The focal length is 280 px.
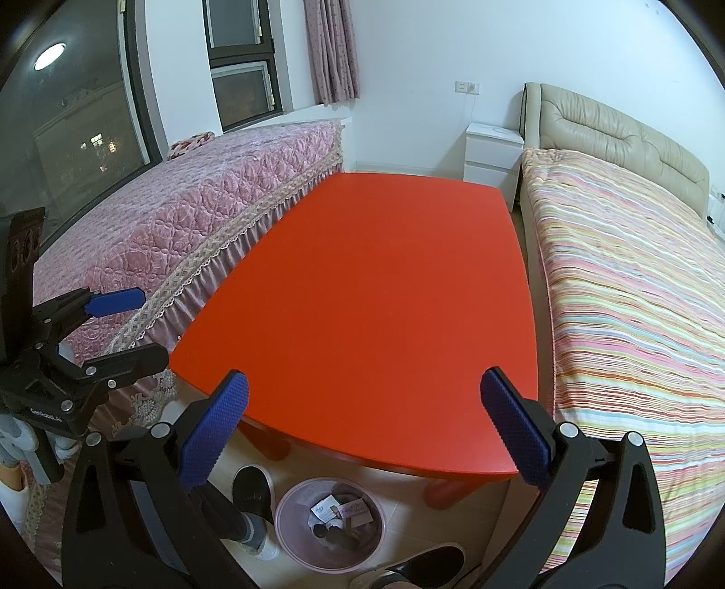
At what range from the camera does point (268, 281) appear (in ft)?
1.546

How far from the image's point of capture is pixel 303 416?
0.961ft

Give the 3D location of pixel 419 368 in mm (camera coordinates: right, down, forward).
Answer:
(69, 91, 329)

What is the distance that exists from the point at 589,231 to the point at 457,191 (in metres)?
0.456

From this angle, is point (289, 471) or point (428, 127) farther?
point (428, 127)

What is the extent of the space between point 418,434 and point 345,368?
0.122 meters

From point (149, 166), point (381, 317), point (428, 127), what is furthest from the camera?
point (428, 127)

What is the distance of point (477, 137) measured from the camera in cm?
133.0

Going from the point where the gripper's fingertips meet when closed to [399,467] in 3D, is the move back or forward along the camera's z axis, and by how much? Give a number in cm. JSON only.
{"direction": "forward", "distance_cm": 12.1}

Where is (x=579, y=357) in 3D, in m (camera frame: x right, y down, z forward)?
(0.379, 0.110, 0.368)

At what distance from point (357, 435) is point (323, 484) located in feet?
1.053

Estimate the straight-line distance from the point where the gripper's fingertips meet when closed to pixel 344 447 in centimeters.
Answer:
18.6

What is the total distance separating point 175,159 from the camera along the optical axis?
78.1 cm

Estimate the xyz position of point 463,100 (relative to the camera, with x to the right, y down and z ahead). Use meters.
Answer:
(0.688, -1.320, 1.480)

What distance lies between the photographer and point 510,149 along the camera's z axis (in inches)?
50.22

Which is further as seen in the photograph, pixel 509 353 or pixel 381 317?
pixel 381 317

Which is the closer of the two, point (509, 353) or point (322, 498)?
point (509, 353)

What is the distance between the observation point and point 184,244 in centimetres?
42.7

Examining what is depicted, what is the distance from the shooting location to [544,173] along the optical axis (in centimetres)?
98.3

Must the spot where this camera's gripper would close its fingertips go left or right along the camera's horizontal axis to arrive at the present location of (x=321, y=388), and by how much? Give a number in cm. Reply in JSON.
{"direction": "left", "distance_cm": 5.0}

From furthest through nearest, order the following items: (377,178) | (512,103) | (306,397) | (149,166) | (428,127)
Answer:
(428,127)
(512,103)
(149,166)
(377,178)
(306,397)

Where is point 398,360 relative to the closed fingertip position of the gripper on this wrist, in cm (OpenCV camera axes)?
(4.3, 4.7, 21.1)

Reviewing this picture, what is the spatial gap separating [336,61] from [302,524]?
2.333 m

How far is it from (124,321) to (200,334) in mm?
149

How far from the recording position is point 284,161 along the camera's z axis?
608mm

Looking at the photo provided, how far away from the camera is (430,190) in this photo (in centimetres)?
69.2

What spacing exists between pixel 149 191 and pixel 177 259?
29.4 cm
